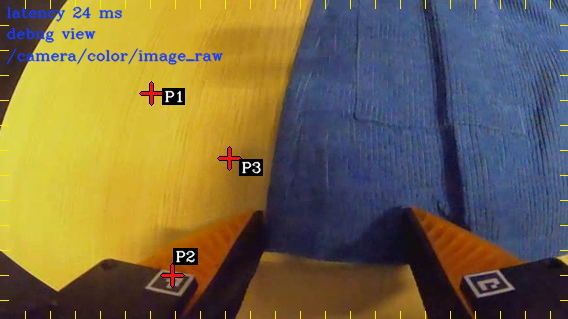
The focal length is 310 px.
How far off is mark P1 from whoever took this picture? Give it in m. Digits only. 0.212
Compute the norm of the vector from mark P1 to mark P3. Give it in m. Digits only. 0.091
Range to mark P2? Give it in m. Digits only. 0.091
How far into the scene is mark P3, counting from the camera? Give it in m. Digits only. 0.187
